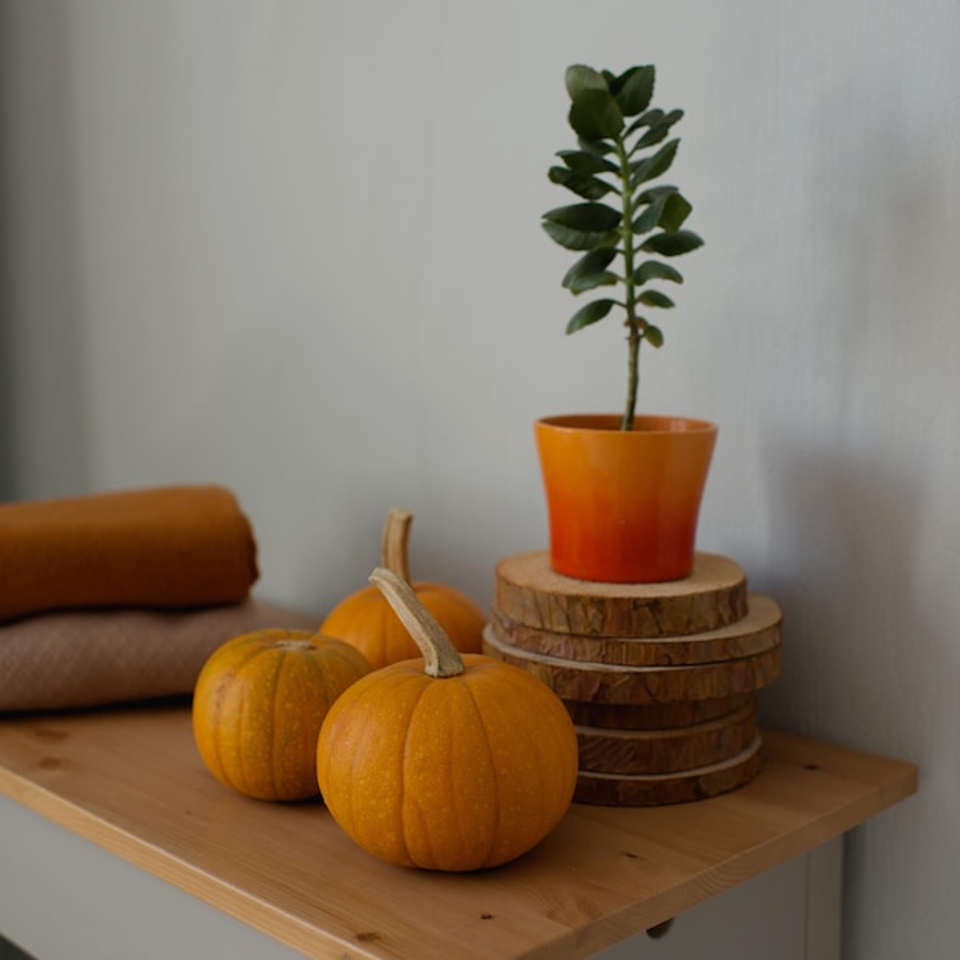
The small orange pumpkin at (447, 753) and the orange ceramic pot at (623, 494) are 18cm apart.
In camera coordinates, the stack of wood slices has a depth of 98cm.
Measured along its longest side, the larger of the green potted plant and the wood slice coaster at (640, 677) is the green potted plant.
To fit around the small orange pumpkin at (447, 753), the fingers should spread 12cm.
